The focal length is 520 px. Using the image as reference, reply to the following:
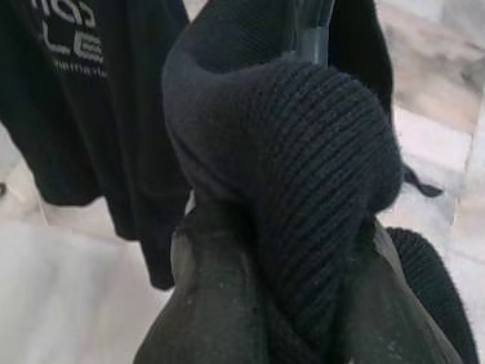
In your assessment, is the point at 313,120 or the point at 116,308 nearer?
the point at 313,120

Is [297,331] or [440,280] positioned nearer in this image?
[297,331]

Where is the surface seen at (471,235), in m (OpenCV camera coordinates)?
(0.413, 0.098, 0.924)

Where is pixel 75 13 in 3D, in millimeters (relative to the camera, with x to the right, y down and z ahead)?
(-136, -136, 421)

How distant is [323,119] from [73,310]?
888 mm

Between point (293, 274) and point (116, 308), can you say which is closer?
point (293, 274)

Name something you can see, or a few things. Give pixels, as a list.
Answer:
- hanger (316,9)

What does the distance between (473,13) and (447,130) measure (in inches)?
17.44

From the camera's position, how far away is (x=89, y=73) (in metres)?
0.482

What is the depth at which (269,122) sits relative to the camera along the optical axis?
64mm

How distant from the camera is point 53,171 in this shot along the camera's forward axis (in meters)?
0.673

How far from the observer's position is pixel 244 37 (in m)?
0.130

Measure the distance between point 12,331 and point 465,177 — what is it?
87.8 centimetres

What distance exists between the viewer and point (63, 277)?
90.5cm

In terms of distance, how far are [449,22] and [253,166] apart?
141.4 centimetres

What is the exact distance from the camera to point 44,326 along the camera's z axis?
0.850 meters

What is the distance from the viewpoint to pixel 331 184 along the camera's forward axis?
6.0 cm

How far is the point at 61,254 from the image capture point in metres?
0.935
